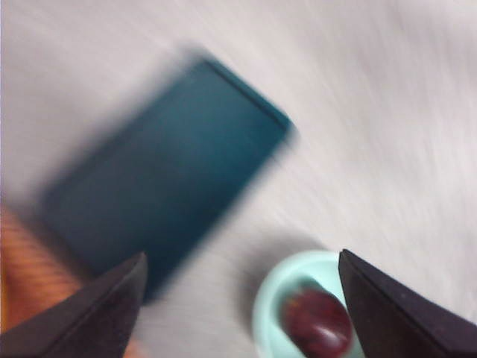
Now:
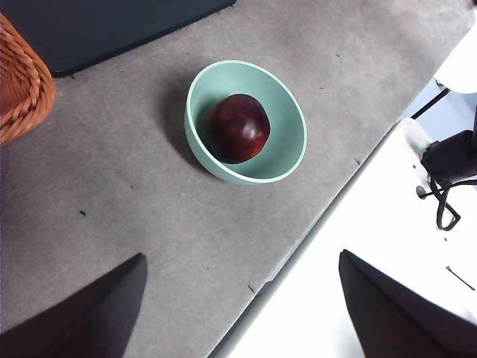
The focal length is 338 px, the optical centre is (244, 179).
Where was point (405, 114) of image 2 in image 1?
out of view
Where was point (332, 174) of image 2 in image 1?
hidden
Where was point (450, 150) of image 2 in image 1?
out of view
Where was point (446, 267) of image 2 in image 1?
out of view
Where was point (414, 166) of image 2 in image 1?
out of view
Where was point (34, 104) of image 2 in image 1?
out of view
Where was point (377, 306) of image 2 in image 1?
on the gripper
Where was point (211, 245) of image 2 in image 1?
out of view
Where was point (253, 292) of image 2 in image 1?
out of view
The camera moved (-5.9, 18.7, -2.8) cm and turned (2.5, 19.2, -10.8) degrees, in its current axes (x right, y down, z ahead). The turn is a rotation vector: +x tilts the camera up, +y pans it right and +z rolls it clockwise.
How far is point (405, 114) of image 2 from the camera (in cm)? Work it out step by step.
Same point in image 1: out of view, so can't triangulate
Depth by eye ≈ 51.0 cm
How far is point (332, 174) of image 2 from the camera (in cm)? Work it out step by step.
Same point in image 1: hidden, so can't triangulate
Depth by eye ≈ 40.2 cm
